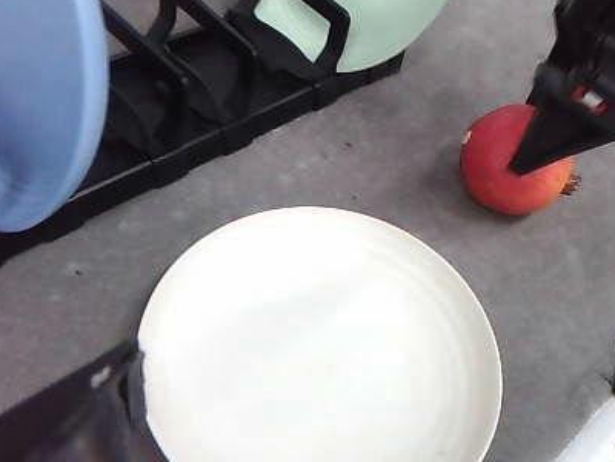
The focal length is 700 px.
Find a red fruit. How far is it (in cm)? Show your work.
Location: (492, 137)
Edge pixels: (489, 112), (537, 209)
Span in pixels = sqrt((537 - 489)**2 + (209 - 112)**2) = 108 px
Real span ~ 7.8 cm
Distance from the camera = focal length * real span / span in pixels = 700 * 7.8 / 108 = 50.6 cm
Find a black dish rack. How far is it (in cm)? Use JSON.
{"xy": [165, 102], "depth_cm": 50.8}
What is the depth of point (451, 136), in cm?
58.0
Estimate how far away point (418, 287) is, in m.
0.46
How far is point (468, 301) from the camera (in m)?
0.44
